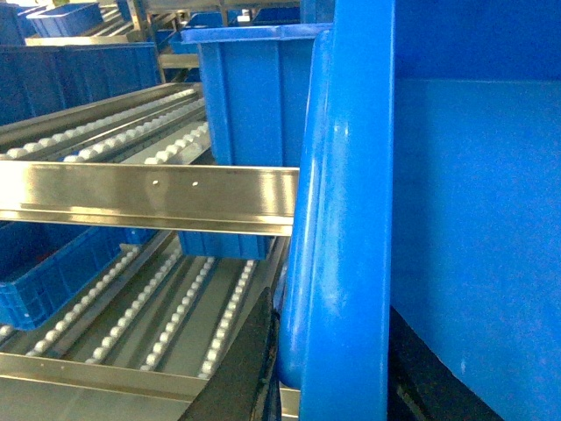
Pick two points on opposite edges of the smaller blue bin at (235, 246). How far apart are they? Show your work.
Real size ≈ 32.4 cm
Endpoints: (181, 243), (268, 248)
Size in pixels = √((268 - 181)² + (248 - 243)²) = 87 px
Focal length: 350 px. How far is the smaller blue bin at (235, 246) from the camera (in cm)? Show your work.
Depth = focal length · real size / size in pixels = 350 · 32.4 / 87 = 130.3 cm
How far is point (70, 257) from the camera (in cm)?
111.8
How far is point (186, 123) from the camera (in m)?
1.02
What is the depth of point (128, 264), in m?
1.27
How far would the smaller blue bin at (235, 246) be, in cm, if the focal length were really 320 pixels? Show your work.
Depth = focal length · real size / size in pixels = 320 · 32.4 / 87 = 119.2 cm
